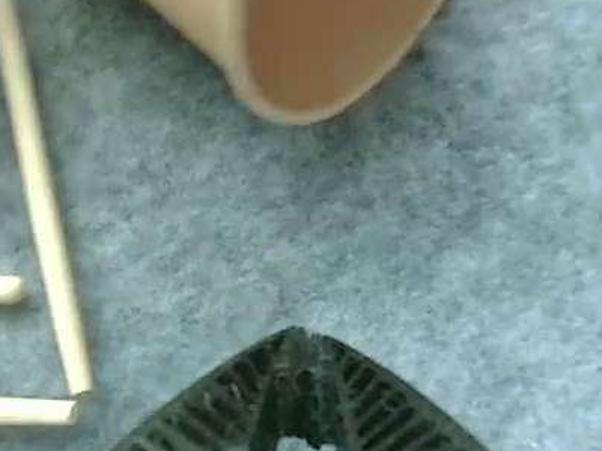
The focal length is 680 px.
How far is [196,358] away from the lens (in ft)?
0.47

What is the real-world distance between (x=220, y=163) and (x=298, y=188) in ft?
0.06

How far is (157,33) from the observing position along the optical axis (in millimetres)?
158

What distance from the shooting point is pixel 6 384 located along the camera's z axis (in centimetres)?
15.0

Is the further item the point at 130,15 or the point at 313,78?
the point at 130,15

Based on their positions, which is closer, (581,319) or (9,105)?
(581,319)

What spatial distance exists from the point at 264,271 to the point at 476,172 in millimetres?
49

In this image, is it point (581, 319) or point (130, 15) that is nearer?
point (581, 319)

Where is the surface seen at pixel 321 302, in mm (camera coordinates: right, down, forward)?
(4, 16, 141)

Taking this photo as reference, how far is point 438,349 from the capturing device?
0.441 ft

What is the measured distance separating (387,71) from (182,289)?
0.06 meters

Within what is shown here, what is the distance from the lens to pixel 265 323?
0.467 ft

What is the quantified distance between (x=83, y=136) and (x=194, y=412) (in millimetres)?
79

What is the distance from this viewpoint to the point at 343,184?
14.4 cm

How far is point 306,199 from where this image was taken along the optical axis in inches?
5.71

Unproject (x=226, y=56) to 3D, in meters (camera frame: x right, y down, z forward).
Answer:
(-0.011, -0.025, 0.099)

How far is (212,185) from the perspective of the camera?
14.9 cm

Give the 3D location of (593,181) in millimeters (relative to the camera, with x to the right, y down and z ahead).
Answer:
(59, -9, 134)

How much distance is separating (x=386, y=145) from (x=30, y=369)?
3.52 inches

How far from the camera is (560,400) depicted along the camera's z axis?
129mm

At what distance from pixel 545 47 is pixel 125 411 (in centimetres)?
11.6
